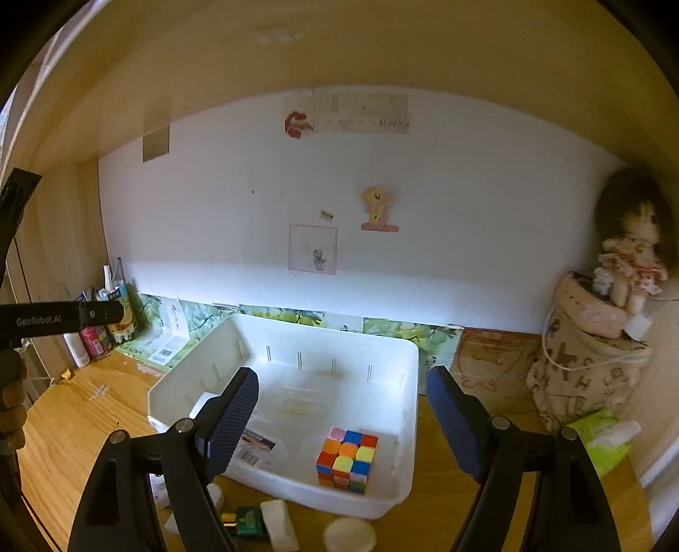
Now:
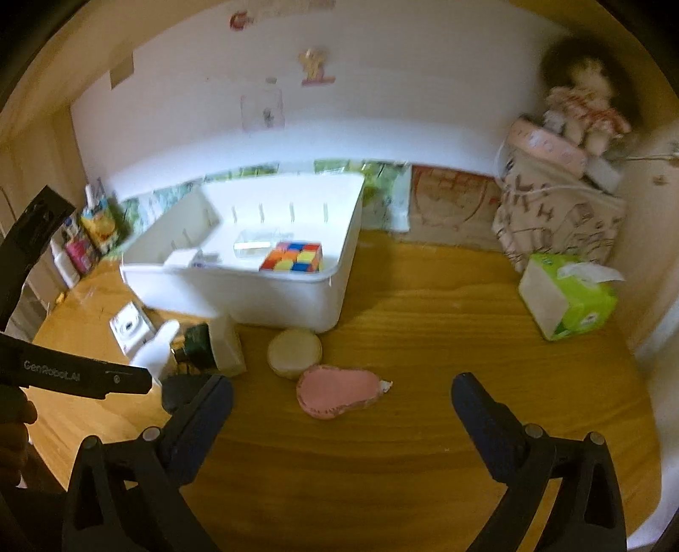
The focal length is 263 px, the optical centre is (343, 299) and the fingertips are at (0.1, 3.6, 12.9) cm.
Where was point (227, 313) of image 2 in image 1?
[277, 494]
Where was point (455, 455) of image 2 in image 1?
out of view
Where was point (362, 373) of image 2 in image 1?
out of view
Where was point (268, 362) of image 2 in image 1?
[324, 546]
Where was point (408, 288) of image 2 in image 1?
[452, 466]
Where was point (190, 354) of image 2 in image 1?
[243, 535]
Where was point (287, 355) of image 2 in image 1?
[346, 549]
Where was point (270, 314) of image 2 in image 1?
[328, 508]
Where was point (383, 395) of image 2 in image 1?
out of view
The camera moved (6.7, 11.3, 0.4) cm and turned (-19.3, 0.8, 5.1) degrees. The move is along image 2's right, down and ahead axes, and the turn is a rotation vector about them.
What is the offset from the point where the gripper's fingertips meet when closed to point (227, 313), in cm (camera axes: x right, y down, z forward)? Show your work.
In image 1: (277, 494)
Lens distortion: too large to triangulate
Depth ≈ 26.5 cm
Right of the camera ≈ -12.6 cm
Down from the camera ≈ 1.5 cm
Offset = (right, down, depth) - fingertips = (-12.6, 1.5, 26.5) - (0.1, 3.6, 12.9) = (-12.7, -2.1, 13.6) cm
Between the fingers? no
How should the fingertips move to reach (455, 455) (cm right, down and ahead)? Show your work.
In image 1: out of view, so can't triangulate
Depth ≈ 17.2 cm
Right of the camera ≈ 9.1 cm
Down from the camera ≈ 12.7 cm
Offset = (right, down, depth) - fingertips = (9.1, 12.7, 17.2) - (0.1, 3.6, 12.9) = (9.0, 9.1, 4.3) cm
Between the fingers? no
